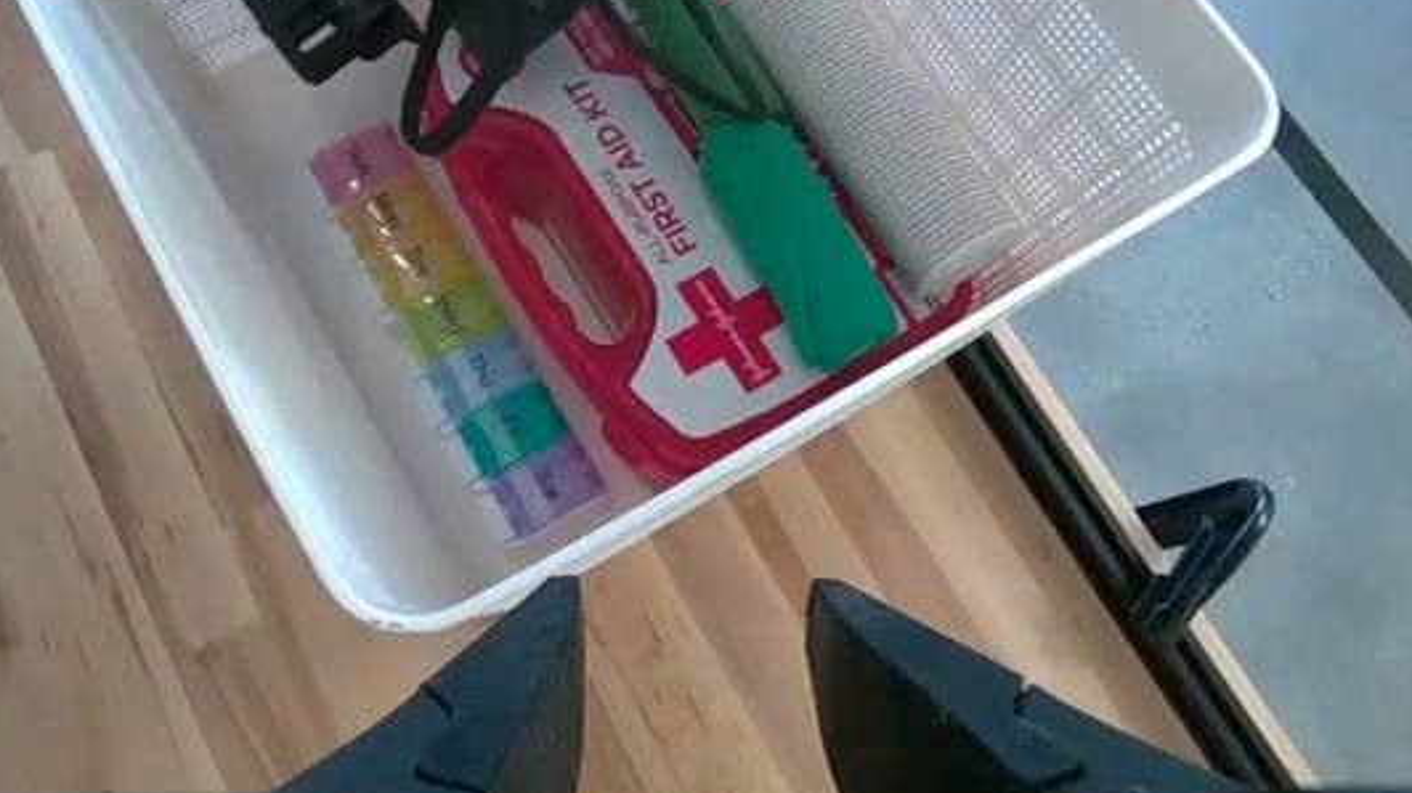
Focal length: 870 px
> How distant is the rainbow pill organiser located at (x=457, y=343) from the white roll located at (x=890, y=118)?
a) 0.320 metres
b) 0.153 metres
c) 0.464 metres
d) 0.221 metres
d)
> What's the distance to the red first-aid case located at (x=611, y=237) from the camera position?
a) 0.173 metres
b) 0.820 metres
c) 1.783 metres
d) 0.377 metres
d)
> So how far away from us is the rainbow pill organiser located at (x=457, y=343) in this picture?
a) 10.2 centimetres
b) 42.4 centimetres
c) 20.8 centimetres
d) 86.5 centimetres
b)
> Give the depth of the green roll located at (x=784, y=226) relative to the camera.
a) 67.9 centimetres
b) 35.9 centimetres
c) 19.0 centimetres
b)
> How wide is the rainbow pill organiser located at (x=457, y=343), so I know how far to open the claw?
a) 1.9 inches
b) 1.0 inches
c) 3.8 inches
a)
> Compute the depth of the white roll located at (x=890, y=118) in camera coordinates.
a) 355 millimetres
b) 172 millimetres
a)
